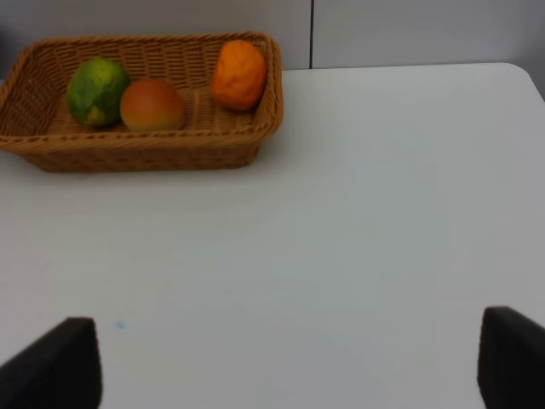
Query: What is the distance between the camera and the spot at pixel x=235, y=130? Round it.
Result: ~49cm
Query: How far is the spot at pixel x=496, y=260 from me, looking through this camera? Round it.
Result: ~45cm
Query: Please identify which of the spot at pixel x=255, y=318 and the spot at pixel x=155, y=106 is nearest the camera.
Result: the spot at pixel x=255, y=318
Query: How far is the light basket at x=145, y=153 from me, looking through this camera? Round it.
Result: ~51cm
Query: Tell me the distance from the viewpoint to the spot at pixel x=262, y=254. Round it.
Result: ~47cm
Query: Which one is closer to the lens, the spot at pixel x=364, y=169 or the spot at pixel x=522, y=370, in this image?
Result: the spot at pixel x=522, y=370
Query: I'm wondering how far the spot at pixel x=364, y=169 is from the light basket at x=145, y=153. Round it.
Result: ~23cm
